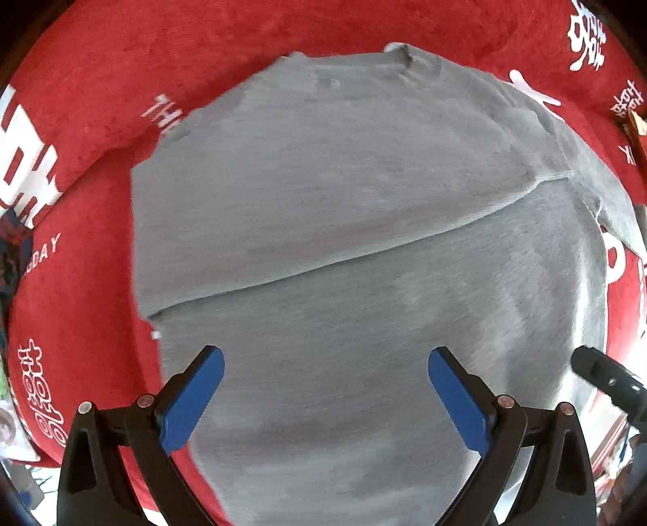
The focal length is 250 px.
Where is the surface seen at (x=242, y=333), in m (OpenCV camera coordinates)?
(-0.050, 0.036, 0.141)

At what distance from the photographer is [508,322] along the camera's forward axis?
0.423ft

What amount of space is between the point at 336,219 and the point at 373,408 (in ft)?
0.383

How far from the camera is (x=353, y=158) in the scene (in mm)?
158

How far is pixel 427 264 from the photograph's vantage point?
5.55 inches

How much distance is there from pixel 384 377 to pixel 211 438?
126 mm

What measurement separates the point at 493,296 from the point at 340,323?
0.331ft

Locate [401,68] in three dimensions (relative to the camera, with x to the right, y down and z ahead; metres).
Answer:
(0.076, -0.202, 0.174)

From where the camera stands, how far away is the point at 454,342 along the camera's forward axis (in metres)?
0.130

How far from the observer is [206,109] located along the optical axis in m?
0.168

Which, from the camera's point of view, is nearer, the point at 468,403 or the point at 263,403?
the point at 468,403

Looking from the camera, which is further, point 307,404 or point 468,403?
point 307,404

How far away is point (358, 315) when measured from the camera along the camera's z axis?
0.453ft

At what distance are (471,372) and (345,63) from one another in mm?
279

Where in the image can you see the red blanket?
(89, 134)

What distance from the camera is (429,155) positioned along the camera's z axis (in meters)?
0.156

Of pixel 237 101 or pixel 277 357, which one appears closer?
pixel 277 357

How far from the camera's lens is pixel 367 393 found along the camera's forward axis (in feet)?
0.428
